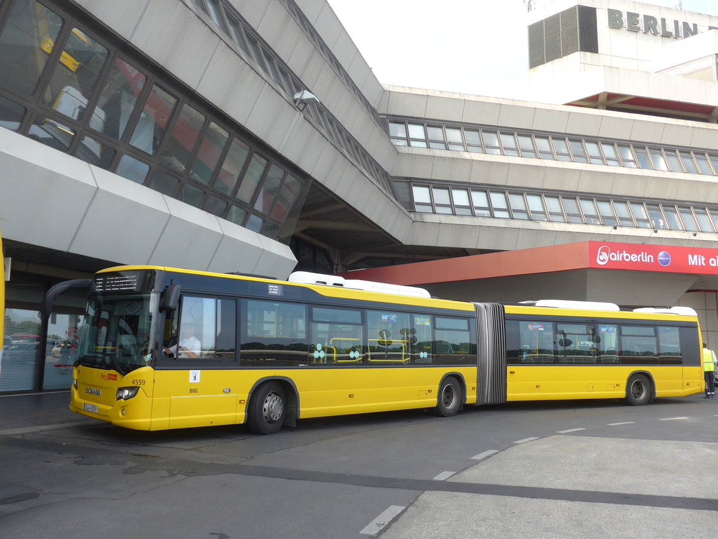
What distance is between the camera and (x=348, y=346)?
11.6m

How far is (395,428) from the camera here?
37.6 feet

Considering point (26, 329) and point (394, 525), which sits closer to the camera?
point (394, 525)

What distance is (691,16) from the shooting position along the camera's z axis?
161ft

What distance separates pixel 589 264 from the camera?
20.9 metres

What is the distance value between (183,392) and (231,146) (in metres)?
8.23

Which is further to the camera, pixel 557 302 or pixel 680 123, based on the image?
pixel 680 123

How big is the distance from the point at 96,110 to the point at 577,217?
2483 centimetres

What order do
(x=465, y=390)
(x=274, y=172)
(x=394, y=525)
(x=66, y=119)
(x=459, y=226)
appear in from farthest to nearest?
(x=459, y=226)
(x=274, y=172)
(x=465, y=390)
(x=66, y=119)
(x=394, y=525)

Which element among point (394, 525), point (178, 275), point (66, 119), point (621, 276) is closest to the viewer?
point (394, 525)

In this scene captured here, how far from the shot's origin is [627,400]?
55.1ft

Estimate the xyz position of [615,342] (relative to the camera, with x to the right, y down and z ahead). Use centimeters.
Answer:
(702, 199, 1623)

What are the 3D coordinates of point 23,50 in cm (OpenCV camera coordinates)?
(-561, -367, 995)

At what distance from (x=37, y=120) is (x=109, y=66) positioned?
69.8 inches

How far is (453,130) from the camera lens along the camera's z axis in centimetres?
3159

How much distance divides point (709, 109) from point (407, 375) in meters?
34.1

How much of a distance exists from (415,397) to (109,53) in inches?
364

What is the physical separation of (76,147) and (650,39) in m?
47.5

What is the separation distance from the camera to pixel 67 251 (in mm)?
11461

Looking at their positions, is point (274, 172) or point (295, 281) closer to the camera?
point (295, 281)

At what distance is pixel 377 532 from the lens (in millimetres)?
4875

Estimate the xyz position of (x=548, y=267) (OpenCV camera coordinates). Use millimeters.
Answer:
(7101, -78, 22203)

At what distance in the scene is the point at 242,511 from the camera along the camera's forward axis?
5.46 meters
